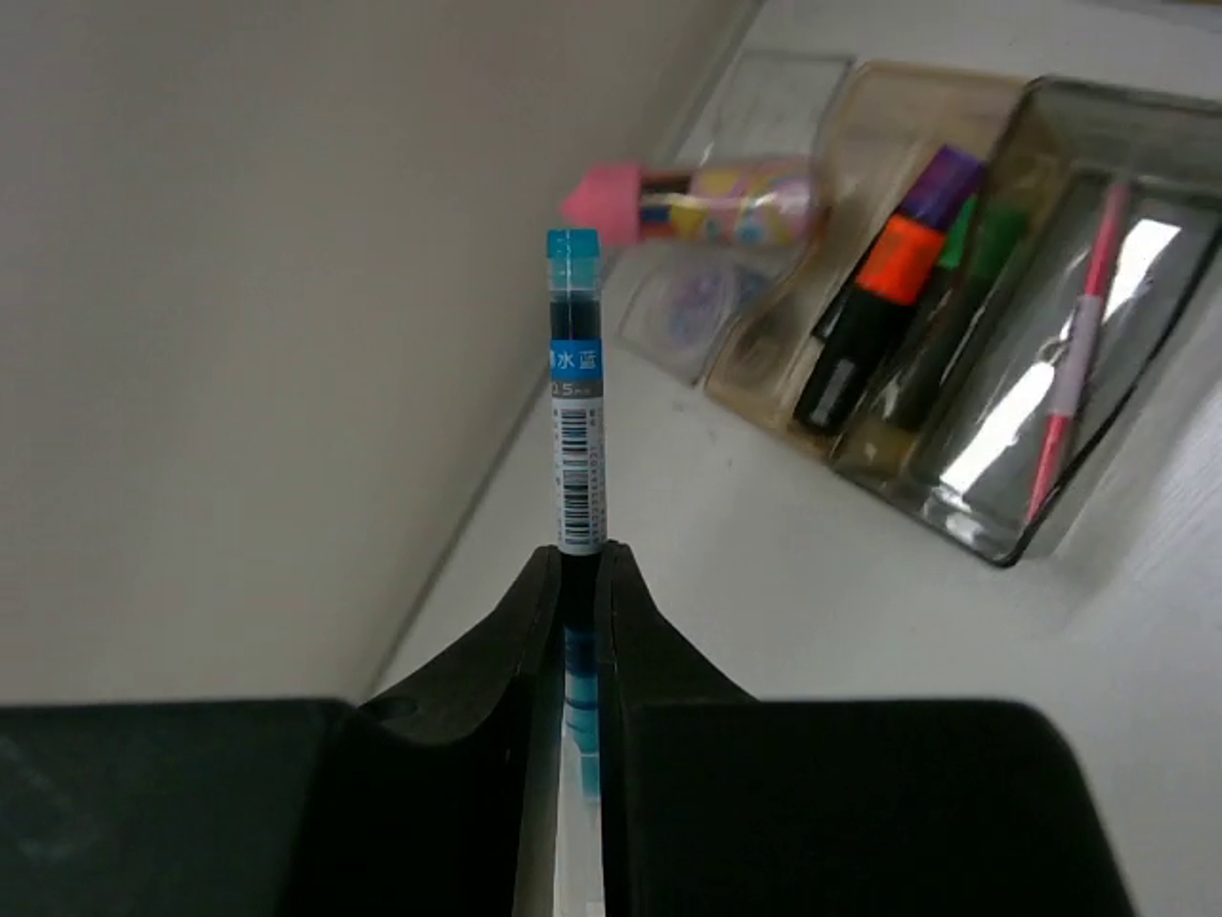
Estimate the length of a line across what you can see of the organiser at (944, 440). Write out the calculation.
True size ≈ 17.7 cm
Edge pixels: (932, 525), (1162, 96)
Size in pixels = √((1162 - 932)² + (525 - 96)²) = 487 px
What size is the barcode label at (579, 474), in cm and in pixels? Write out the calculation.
True size ≈ 2.8 cm
Edge pixels: (576, 397), (582, 552)
Size in pixels = √((582 - 576)² + (552 - 397)²) = 155 px
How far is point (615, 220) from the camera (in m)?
0.369
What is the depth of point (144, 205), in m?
0.367
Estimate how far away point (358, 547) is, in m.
0.581
